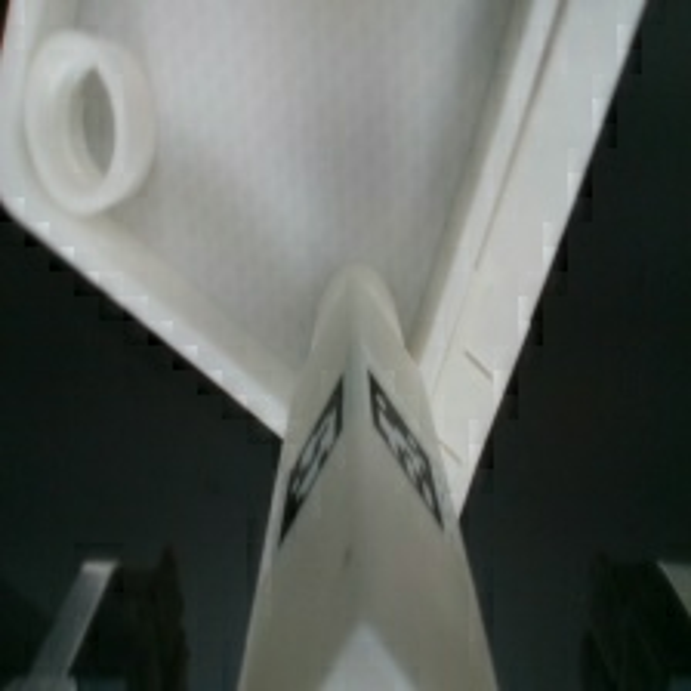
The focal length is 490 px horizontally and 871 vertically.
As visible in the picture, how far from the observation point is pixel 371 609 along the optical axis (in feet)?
0.197

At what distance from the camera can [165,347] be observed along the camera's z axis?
19.6 centimetres

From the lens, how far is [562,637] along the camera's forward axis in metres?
0.214

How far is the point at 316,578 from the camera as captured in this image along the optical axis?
0.074 meters

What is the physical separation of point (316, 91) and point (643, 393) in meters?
0.146

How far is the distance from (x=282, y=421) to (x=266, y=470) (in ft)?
0.127

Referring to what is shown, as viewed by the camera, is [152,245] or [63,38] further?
[152,245]

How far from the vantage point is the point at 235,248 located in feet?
0.616

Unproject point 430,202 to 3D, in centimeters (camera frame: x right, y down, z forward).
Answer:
(3.0, -2.9, 18.5)

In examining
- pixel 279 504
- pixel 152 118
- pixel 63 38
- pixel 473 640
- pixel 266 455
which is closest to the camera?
pixel 473 640

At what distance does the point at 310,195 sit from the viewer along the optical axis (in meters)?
0.185

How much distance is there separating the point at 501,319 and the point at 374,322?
1.95 inches

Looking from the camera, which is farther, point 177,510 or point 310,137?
point 177,510

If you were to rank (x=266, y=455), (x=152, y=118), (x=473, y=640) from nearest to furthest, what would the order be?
1. (x=473, y=640)
2. (x=152, y=118)
3. (x=266, y=455)

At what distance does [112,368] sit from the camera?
0.646ft

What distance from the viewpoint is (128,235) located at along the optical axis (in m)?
0.183

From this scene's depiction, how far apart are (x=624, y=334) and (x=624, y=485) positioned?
0.037 m

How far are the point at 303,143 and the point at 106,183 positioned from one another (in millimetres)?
67

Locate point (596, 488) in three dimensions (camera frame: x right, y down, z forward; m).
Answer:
(0.103, 0.035, 0.204)

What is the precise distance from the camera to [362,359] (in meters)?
0.115

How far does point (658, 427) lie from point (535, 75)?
0.106 meters

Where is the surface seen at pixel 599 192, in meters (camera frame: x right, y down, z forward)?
(0.095, -0.031, 0.186)

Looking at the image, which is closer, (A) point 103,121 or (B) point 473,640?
(B) point 473,640
